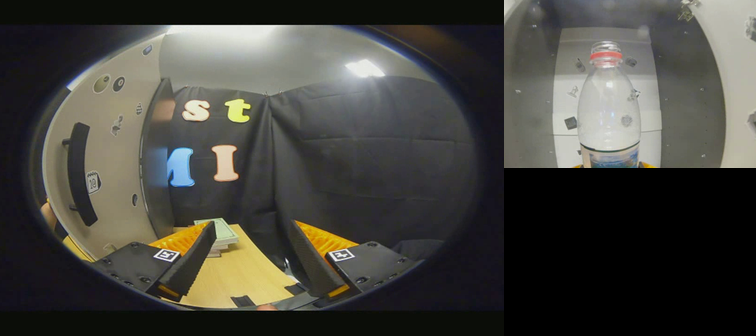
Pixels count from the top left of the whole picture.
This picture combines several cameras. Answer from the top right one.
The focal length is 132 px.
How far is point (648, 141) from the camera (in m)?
0.431
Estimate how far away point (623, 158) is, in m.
0.103
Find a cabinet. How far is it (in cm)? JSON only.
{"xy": [512, 112], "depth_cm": 18.1}
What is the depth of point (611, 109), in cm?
10.7
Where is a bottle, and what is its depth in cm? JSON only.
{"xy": [608, 129], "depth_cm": 10.4}
